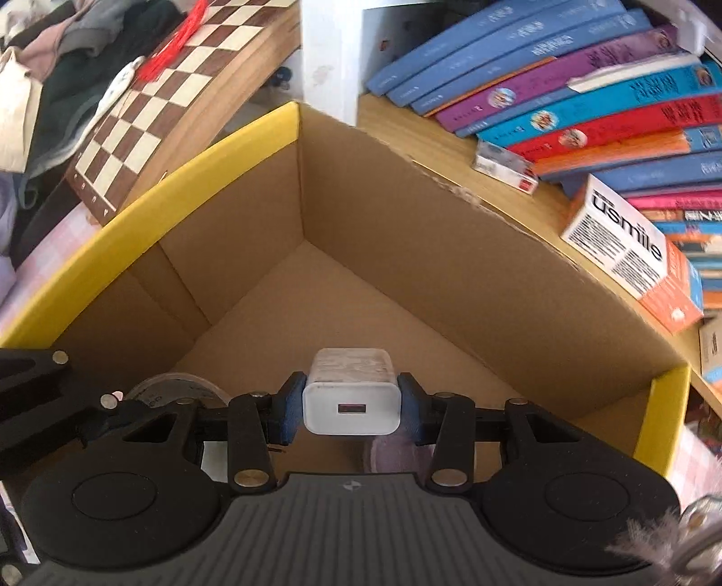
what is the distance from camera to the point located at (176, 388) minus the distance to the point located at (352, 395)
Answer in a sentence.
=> The point located at (176, 388) is 3.9 centimeters farther back.
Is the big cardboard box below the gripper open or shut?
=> The big cardboard box is open at the top.
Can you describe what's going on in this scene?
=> A black gripper is holding a small white block-shaped object over a cardboard box with yellow edges. Beside the box is a wooden shelf with colorful books and a small white and orange carton. A checkered board and some clothes are in the upper left corner.
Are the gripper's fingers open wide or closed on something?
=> The gripper's fingers are closed on a small white object.
